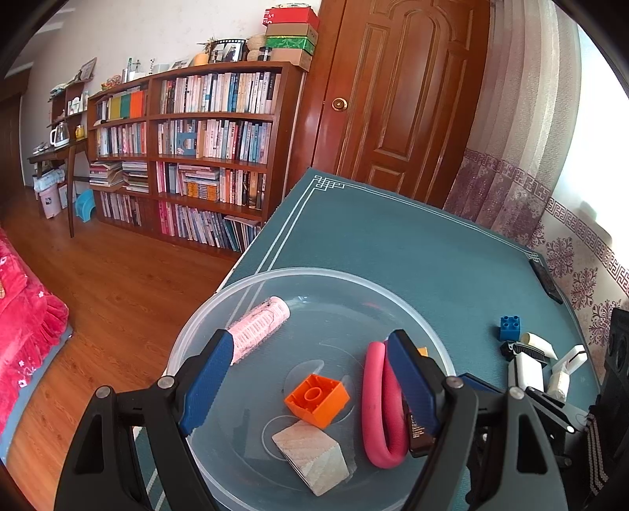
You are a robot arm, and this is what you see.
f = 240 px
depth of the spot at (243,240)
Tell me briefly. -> Maybe 134.0 centimetres.
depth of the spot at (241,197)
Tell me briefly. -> Maybe 119.8 centimetres.
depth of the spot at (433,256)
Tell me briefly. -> Maybe 36.5 centimetres.
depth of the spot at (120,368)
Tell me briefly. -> Maybe 72.1 centimetres.
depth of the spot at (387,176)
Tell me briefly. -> Maybe 112.0 centimetres.
